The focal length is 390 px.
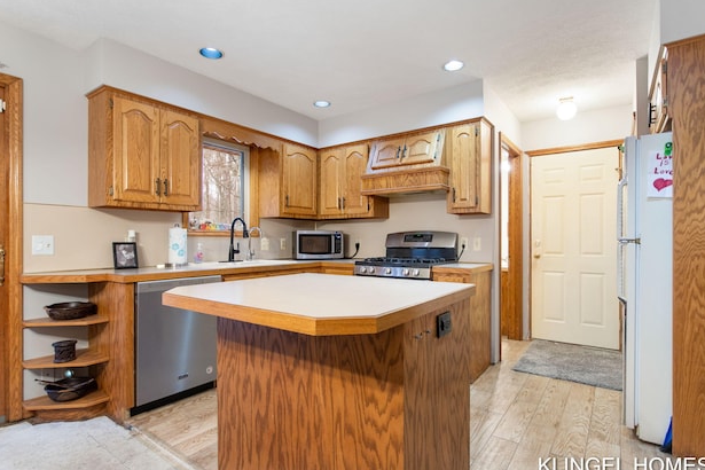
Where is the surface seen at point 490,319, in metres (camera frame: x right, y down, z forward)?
(1.20, 0.74, 3.36)

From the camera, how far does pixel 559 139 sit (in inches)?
161

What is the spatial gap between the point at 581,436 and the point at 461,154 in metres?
2.20

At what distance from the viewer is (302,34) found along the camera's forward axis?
258 centimetres

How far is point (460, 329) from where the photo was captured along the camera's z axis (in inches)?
65.5

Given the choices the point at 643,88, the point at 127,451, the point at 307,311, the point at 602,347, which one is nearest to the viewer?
the point at 307,311

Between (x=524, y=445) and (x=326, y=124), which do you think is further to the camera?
(x=326, y=124)

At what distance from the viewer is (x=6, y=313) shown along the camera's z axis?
2408mm

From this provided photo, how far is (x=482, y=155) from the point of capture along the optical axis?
128 inches

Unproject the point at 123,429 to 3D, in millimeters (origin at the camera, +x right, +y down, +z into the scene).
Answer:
(-1343, 1139, 2253)

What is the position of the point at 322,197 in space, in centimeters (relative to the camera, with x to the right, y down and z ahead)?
(-33, -41, 427)

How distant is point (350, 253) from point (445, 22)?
2558 mm

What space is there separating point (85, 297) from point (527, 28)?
347 centimetres

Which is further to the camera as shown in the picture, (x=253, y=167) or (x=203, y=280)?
(x=253, y=167)

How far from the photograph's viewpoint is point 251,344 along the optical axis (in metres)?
1.53

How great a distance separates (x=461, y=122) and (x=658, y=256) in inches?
72.1

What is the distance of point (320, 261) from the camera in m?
3.73

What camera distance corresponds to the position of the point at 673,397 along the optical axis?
6.34 feet

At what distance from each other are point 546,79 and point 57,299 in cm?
402

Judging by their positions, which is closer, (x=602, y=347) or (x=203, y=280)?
(x=203, y=280)

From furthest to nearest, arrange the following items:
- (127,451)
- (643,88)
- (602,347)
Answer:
1. (602,347)
2. (643,88)
3. (127,451)

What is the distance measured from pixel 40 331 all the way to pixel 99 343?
14.1 inches

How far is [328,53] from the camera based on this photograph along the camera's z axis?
2.84m
